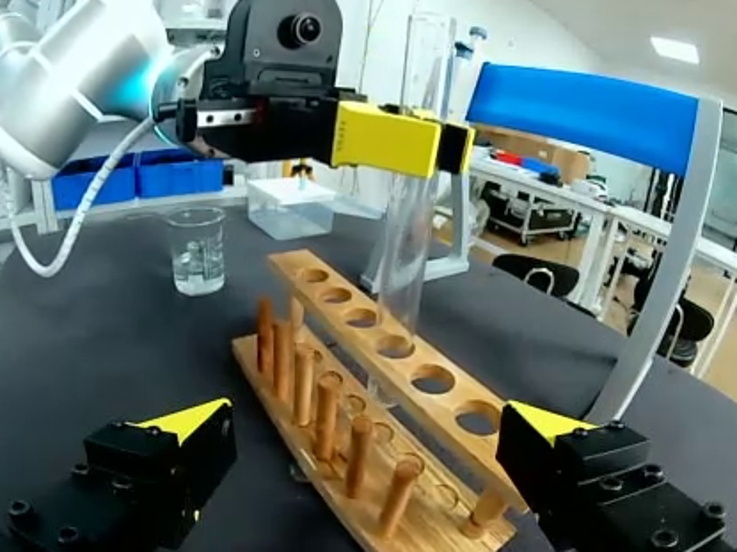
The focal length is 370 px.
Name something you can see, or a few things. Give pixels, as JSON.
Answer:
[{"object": "beaker", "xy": [198, 252]}]

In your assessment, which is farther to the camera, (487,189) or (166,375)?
(487,189)

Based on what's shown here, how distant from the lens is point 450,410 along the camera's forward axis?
15.1 cm

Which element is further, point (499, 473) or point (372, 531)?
point (372, 531)

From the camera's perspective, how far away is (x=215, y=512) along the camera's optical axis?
0.544 feet

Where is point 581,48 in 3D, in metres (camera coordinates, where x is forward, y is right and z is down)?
(3.854, 2.944, -3.139)

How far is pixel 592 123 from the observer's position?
24.2 cm

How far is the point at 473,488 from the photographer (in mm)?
202

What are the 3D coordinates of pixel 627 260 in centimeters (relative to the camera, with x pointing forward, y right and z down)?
(269.7, 225.6, -13.6)

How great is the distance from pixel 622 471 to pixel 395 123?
131mm

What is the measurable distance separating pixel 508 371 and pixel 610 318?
2399mm

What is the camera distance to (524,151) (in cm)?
294.2

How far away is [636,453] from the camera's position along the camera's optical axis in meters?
0.066

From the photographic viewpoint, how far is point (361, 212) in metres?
0.625

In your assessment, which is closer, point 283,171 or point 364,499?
point 364,499

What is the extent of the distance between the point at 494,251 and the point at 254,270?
7.235 feet

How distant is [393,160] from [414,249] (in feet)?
0.141

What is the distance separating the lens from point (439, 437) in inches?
5.65
